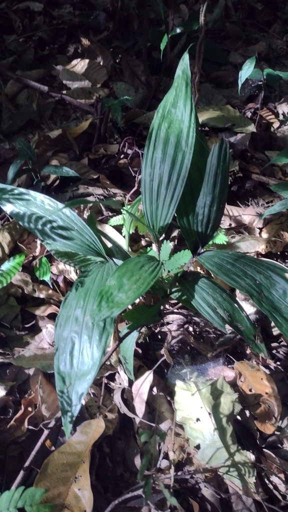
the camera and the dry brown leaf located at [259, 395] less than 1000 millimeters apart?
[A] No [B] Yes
[B]
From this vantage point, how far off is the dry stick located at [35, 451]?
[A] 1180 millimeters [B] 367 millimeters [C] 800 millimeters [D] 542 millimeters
[D]
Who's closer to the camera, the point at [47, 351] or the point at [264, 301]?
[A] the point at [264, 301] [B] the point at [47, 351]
[A]
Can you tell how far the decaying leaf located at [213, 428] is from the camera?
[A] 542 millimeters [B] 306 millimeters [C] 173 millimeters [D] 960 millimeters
[A]
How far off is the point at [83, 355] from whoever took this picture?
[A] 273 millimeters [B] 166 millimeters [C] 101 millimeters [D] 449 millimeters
[D]
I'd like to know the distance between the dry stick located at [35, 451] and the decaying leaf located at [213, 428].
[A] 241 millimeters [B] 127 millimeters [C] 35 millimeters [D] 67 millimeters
[A]
